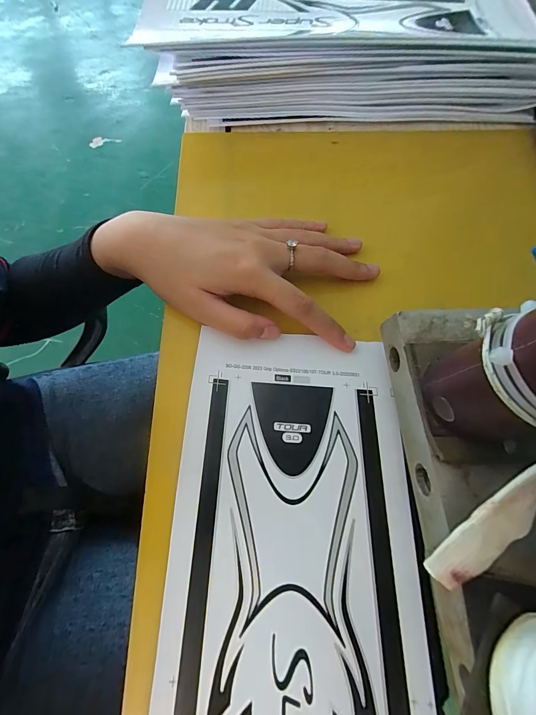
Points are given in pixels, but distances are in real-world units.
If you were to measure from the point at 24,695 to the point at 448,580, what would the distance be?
0.393 m

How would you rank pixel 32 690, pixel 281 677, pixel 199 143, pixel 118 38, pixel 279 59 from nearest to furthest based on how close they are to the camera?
pixel 281 677 → pixel 279 59 → pixel 199 143 → pixel 32 690 → pixel 118 38

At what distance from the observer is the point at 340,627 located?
17.6 centimetres

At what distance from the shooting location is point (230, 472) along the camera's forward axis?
0.190 meters

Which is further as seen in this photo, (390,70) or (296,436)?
(390,70)

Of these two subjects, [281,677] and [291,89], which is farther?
[291,89]

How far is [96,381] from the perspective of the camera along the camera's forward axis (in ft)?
1.404

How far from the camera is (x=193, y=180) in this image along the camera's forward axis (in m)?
0.324

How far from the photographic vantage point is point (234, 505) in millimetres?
186

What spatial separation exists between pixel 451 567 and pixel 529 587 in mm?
33

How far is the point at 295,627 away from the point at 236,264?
18.8cm

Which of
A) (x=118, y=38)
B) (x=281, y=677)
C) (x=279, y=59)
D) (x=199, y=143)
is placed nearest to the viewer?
(x=281, y=677)

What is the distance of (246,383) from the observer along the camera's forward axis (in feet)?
0.672

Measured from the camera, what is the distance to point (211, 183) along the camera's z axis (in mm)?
328

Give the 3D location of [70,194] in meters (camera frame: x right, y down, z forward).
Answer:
(-0.840, -0.697, 1.178)

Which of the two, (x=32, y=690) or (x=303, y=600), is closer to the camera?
(x=303, y=600)

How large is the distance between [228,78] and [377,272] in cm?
20.5

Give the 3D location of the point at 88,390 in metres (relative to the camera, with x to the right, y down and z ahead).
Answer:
(-0.244, 0.040, 0.417)

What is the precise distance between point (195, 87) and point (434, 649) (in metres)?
0.389

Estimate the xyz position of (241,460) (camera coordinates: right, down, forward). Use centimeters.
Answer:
(-1.7, 5.7, 19.3)

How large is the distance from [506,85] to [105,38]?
2.327 m

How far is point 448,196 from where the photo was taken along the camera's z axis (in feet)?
1.133

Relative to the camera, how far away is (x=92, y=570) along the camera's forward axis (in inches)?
14.41
